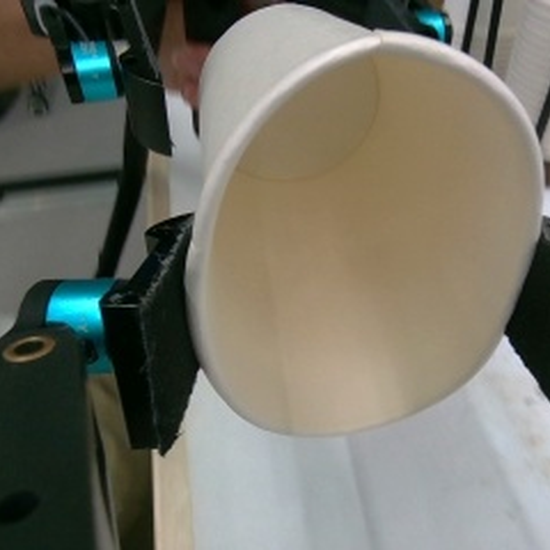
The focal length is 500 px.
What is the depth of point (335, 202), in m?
0.16
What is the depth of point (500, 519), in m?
0.19
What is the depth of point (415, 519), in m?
0.19
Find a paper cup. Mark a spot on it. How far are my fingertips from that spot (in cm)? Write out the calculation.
Where the fingertips would meet: at (355, 303), depth ≈ 11.2 cm
Paper cup: at (367, 216), depth ≈ 15.0 cm
Ahead = object depth - fingertip depth = 15.0 - 11.2 = 3.8 cm
Right of the fingertips ≈ 0.7 cm
Down from the fingertips ≈ -2.4 cm
Total distance = sqrt(ahead^2 + right^2 + down^2) = sqrt(3.8^2 + 0.7^2 + (-2.4)^2) = 4.5 cm
